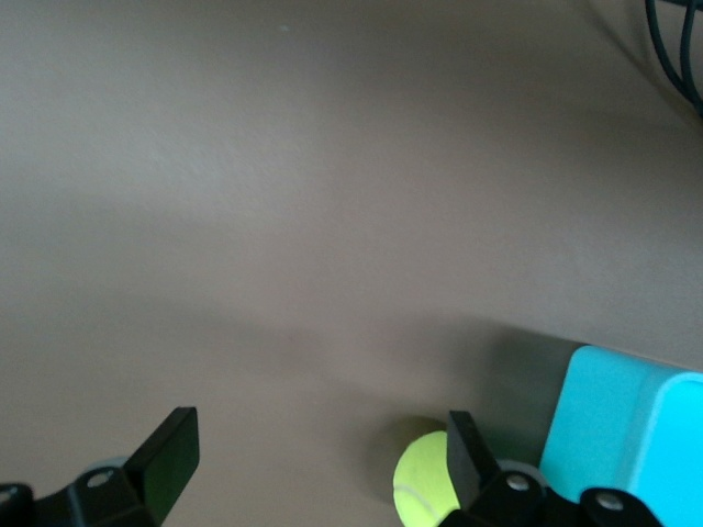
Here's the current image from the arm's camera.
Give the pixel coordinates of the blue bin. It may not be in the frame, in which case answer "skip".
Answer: (621,439)
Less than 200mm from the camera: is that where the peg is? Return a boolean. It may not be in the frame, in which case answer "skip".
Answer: skip
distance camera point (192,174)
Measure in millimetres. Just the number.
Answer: 294
